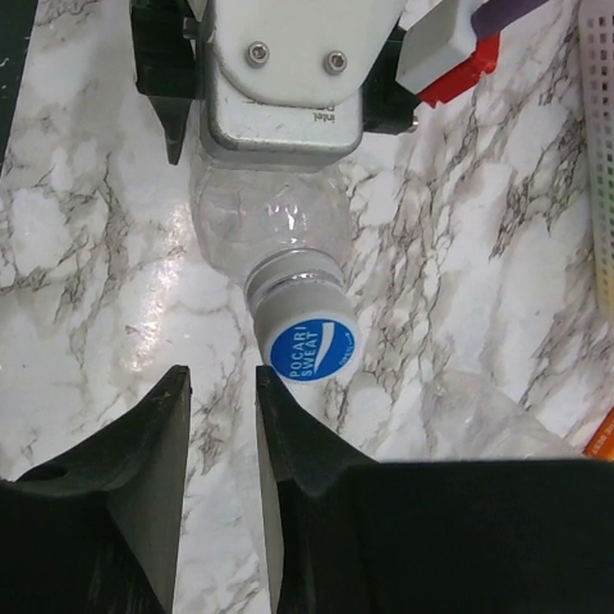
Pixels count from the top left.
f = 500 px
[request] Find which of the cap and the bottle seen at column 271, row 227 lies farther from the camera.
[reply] bottle
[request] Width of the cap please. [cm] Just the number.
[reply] 2.8
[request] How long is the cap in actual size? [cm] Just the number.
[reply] 3.9
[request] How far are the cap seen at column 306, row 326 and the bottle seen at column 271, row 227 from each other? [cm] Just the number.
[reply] 3.8
